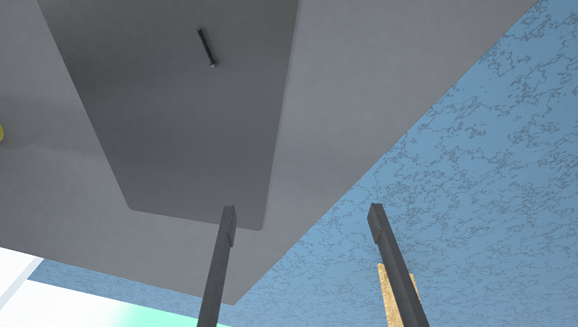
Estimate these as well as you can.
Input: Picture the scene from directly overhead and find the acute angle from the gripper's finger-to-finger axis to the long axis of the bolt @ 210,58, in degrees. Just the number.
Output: 77
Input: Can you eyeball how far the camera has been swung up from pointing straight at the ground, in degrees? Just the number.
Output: 43
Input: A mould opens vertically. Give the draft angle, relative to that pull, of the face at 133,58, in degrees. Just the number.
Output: 90
